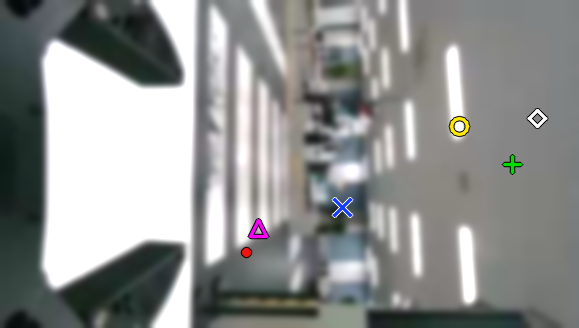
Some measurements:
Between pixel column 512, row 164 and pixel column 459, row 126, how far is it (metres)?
Around 1.25 meters
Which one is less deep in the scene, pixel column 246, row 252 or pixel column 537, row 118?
Pixel column 537, row 118
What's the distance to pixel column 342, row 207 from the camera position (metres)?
Around 13.94 meters
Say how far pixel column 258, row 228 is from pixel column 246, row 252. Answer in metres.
Around 0.60 meters
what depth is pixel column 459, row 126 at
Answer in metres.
Around 3.90 meters
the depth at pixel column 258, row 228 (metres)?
Around 3.98 meters
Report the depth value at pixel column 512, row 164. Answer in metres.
Around 2.76 meters
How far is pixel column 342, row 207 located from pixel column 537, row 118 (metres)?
Around 11.78 meters
